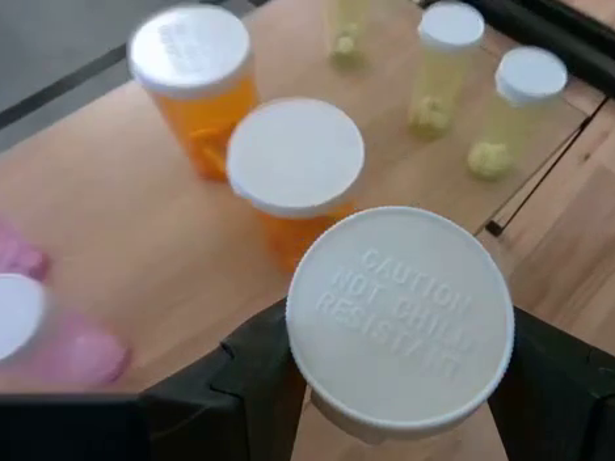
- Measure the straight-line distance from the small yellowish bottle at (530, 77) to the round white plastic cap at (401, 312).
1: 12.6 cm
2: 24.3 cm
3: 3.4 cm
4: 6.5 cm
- 1
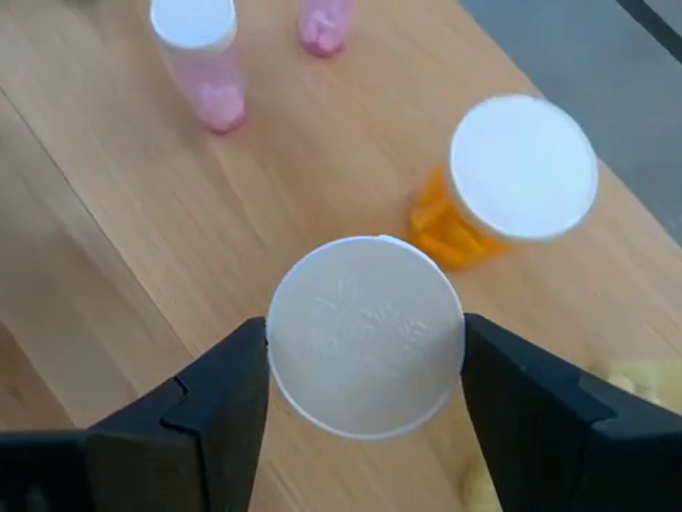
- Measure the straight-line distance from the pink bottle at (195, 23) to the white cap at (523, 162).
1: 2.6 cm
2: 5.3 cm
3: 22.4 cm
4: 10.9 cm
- 4
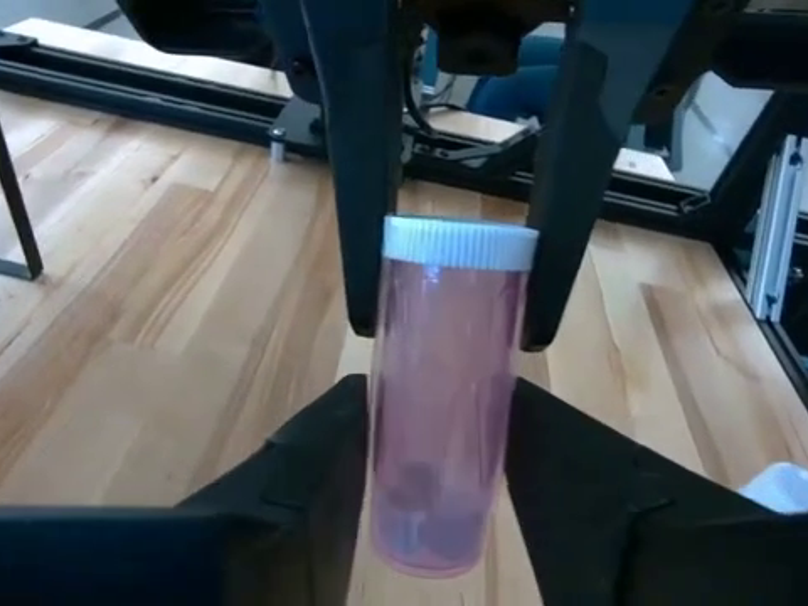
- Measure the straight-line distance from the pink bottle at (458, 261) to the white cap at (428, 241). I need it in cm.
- 0.6 cm.
